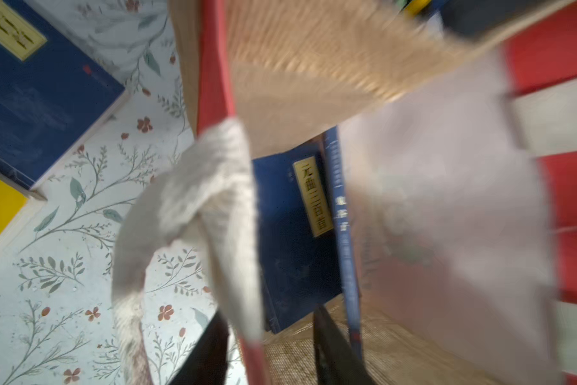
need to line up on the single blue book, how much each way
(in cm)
Left: 23.3 centimeters; up: 6.9 centimeters

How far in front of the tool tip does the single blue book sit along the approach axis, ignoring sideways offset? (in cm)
Approximately 16.2 centimeters

